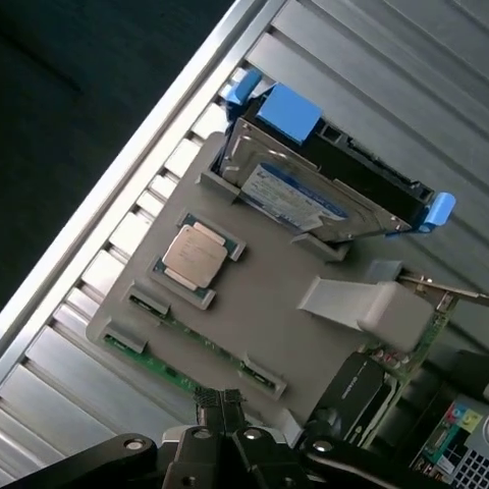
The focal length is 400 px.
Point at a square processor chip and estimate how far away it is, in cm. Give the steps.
Location: (195, 254)
Edges: (170, 244), (216, 273)
Size in pixels = sqrt((216 - 170)^2 + (273 - 244)^2) = 54 px
Real size ≈ 4.4 cm
Distance from the camera = focal length * real size / size in pixels = 400 * 4.4 / 54 = 32.6 cm
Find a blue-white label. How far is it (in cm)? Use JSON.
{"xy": [296, 194], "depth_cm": 24.2}
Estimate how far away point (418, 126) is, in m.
0.36
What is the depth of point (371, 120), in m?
0.36
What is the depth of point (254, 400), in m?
0.33
